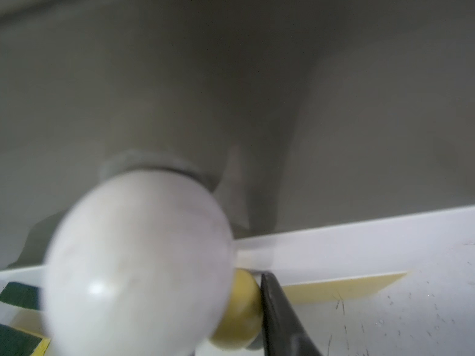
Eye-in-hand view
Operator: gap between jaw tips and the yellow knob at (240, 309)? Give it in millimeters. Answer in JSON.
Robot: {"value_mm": 17}
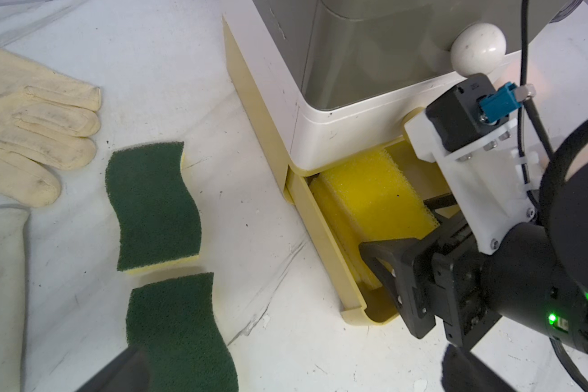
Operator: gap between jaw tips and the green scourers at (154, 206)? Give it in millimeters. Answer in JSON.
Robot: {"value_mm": 228}
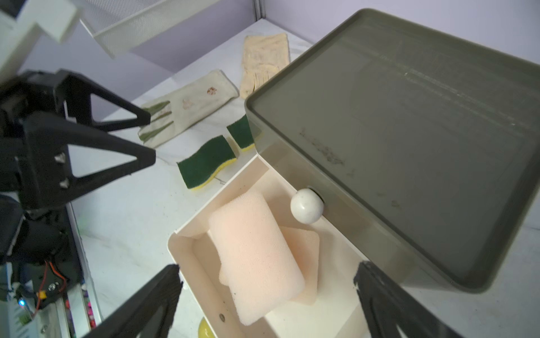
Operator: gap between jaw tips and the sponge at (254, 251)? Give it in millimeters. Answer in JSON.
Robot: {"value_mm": 110}
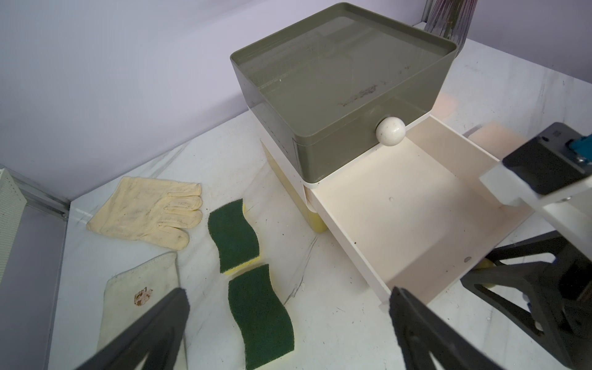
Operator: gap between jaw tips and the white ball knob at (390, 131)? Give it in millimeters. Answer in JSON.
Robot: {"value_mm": 186}
